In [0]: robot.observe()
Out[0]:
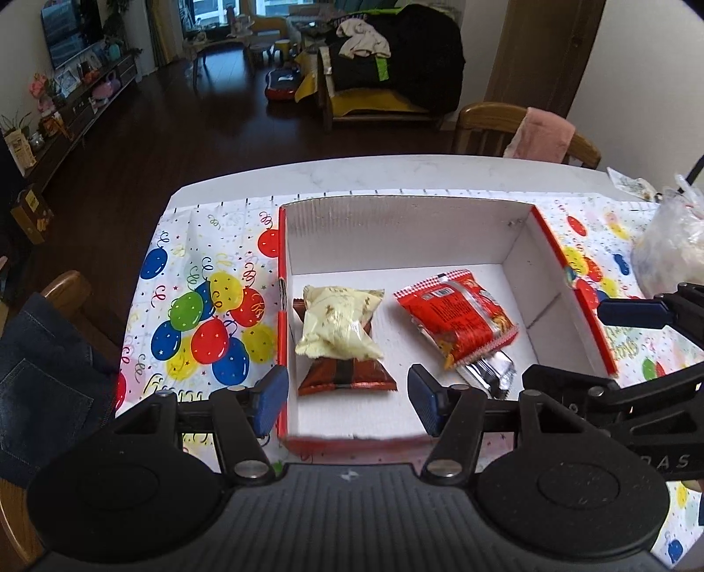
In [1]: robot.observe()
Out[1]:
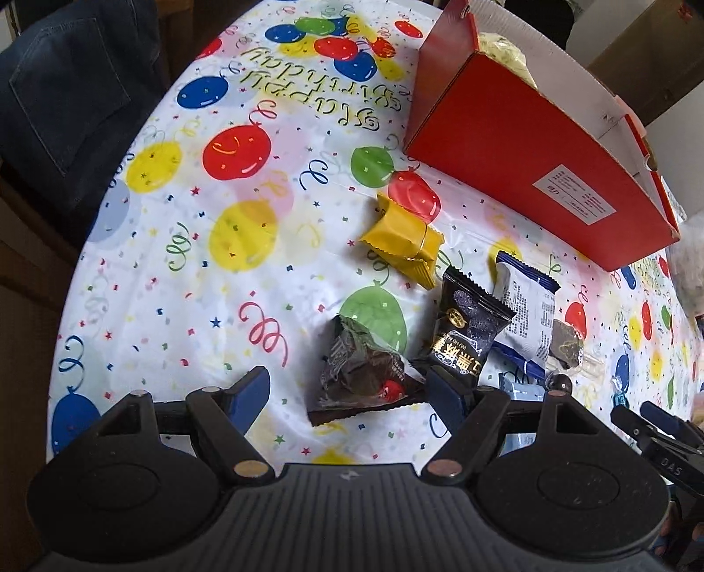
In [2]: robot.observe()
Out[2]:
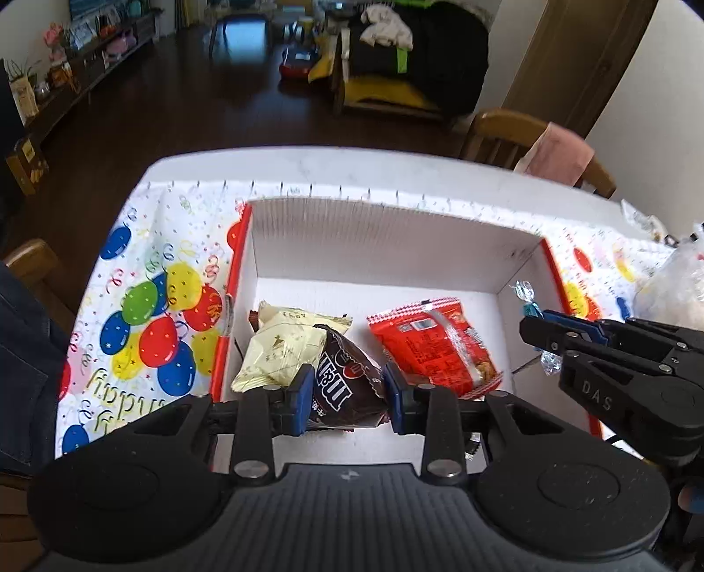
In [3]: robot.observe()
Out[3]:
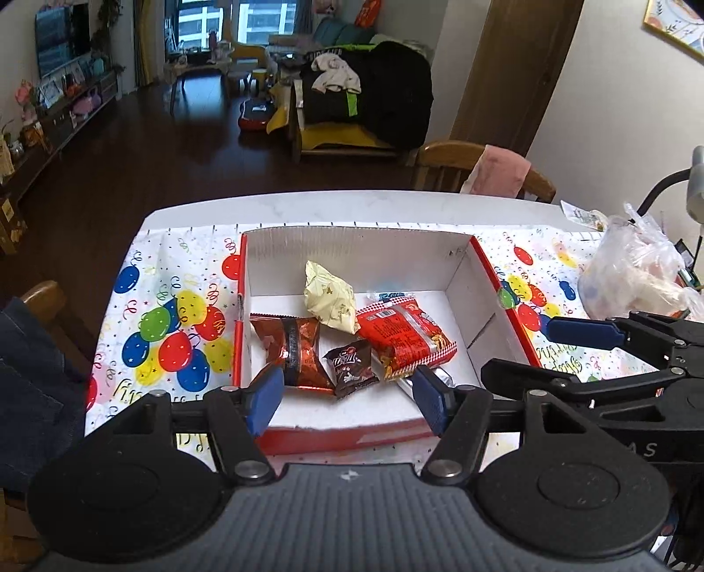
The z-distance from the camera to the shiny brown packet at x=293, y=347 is 32.0cm.
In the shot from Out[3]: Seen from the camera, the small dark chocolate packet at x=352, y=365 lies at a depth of 32.9cm.
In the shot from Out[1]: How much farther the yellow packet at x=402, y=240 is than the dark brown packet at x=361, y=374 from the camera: 4.6cm.
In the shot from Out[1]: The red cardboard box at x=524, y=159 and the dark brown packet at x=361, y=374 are 19.1cm apart.
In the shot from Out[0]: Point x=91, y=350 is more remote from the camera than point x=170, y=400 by 30.4cm.
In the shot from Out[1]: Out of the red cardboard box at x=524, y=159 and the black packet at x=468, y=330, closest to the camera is the black packet.
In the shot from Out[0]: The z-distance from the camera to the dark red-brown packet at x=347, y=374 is 28.1cm.
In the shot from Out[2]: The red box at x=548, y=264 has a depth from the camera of 27.0cm.
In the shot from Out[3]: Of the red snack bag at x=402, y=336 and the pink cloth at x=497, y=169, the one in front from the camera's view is the red snack bag.
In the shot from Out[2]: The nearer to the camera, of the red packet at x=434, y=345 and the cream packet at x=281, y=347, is the cream packet.
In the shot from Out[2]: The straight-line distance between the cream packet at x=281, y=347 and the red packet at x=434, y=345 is 13.4cm.
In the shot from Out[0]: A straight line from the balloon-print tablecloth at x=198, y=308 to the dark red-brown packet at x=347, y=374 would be 19.3cm long.
